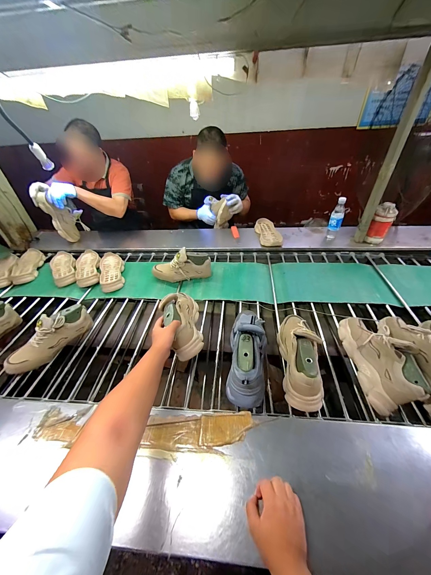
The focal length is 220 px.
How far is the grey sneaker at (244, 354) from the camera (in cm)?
65.1
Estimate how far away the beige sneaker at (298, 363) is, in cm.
63.7
